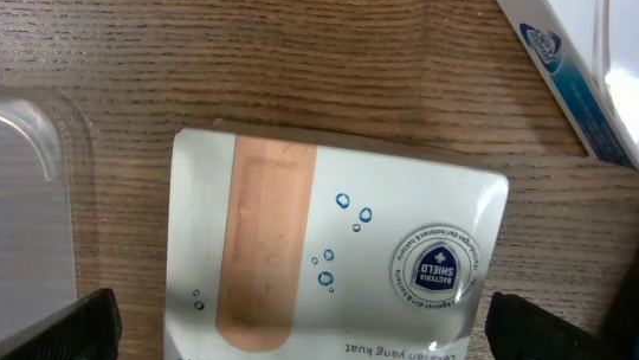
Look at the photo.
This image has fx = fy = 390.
Input: Going by depth from the camera, is the spot at pixel <279, 17> the nearer one relative to the spot at pixel <174, 264>?
Output: No.
Input: What is the depth value of the spot at pixel <110, 300>? (in inches) Just the number.
Output: 3.6
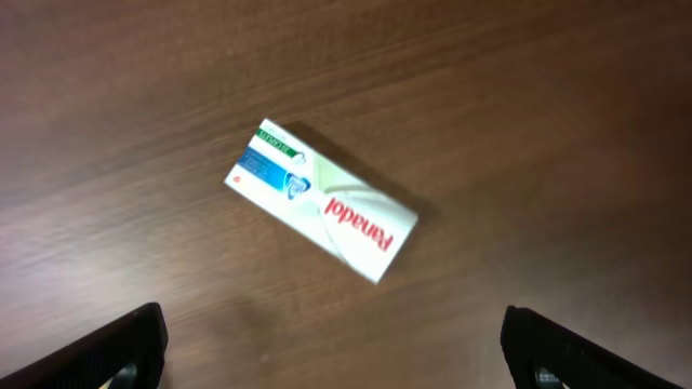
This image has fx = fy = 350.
Input: What is the depth value of the spot at pixel <18, 72>? (in inches) Just the number.
Output: 10.4
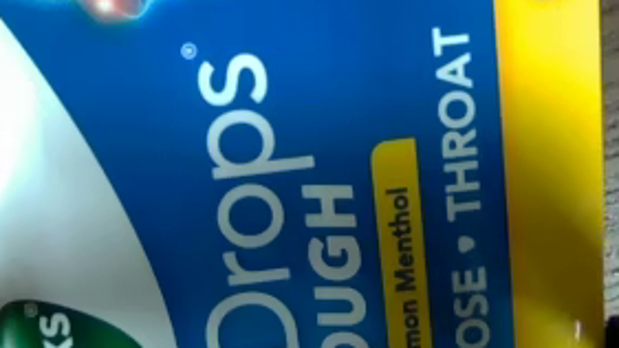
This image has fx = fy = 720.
Input: What is the depth value of the spot at pixel <272, 344>? (in inches) Just the number.
Output: 3.5
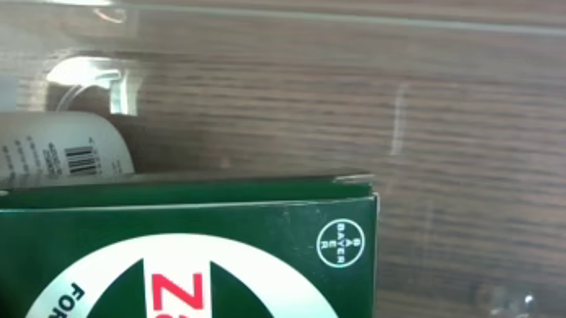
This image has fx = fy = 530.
Input: What is the depth value of the spot at pixel <330, 313>? (in inches) Just the number.
Output: 3.2
